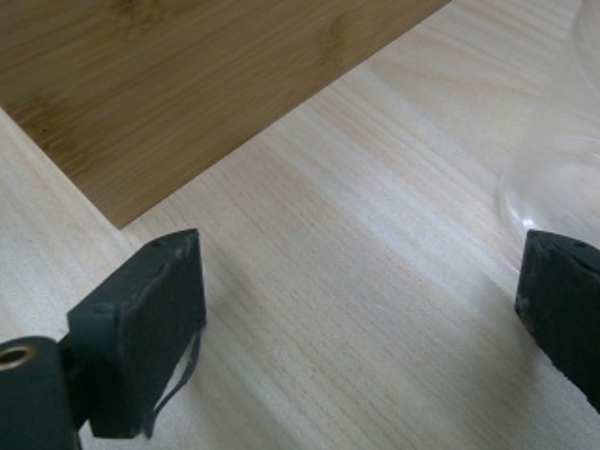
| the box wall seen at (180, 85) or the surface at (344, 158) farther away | The surface at (344, 158). |
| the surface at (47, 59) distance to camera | 3.0 inches. |
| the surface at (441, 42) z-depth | 5.9 inches. |
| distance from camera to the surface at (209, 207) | 4.7 inches. |
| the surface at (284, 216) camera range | 4.6 inches. |
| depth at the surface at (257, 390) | 3.7 inches. |
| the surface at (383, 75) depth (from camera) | 5.6 inches. |
